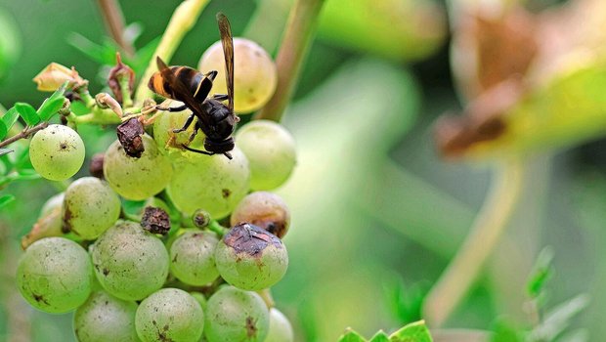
Prompt: How far is the blurred leaf at (541, 273) from where the picture was taken?
Response: 26.8 centimetres

Prompt: Along the viewing direction, how far away is the wasp on grape at (200, 101)?
Response: 22.0 centimetres

Prompt: What depth does the camera see the dried bud at (58, 77) at?
Response: 22.6 centimetres

Prompt: How much distance separates the camera from the spot at (186, 278)?
Response: 22.4 centimetres

Prompt: How far from the wasp on grape at (200, 101) is the dried bud at (58, 77)?
Response: 2.6 centimetres

Prompt: camera to the green grape at (209, 183) distance pls
Response: 22.9 centimetres

Prompt: What's the distance to the spot at (77, 211) from the camera position?
Response: 22.5 centimetres

Prompt: How far is the spot at (102, 226) from where the picture was taken?
Response: 22.5 centimetres

